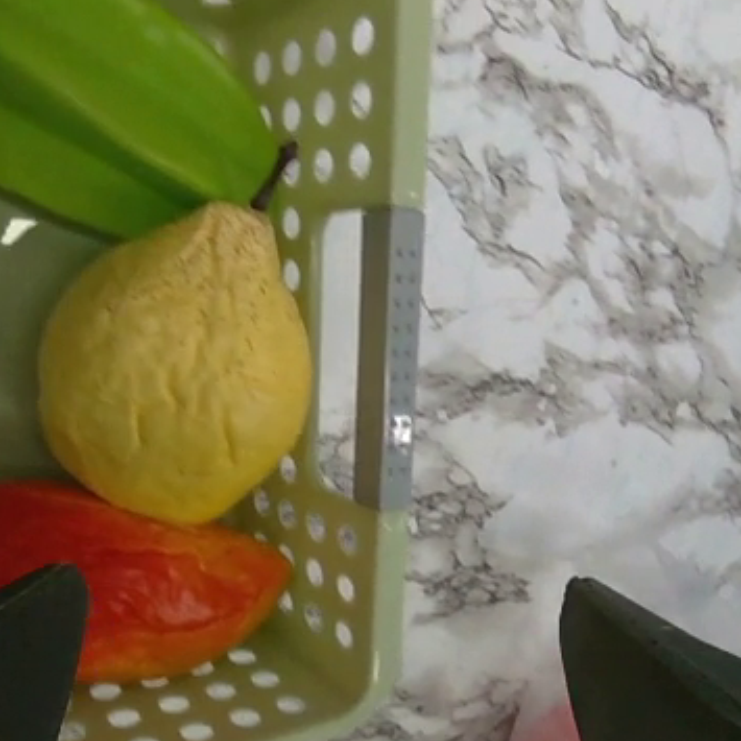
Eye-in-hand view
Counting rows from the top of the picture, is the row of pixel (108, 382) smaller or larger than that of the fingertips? Smaller.
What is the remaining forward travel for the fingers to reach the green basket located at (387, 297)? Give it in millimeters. 91
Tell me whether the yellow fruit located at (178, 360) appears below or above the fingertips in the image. Above.
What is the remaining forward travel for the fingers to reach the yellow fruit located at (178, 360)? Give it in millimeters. 68
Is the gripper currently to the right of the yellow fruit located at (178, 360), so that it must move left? Yes.
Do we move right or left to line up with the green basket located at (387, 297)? right
